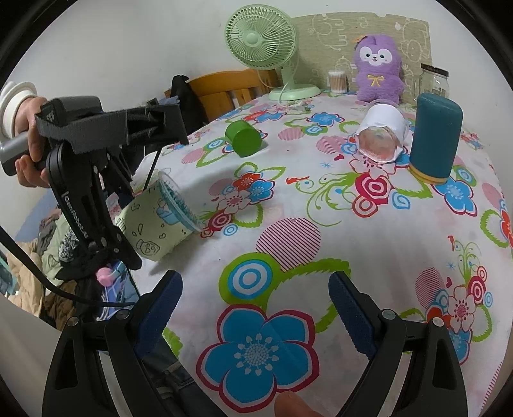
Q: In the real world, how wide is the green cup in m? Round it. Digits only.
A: 0.05
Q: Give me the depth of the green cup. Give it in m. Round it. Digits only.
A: 0.29
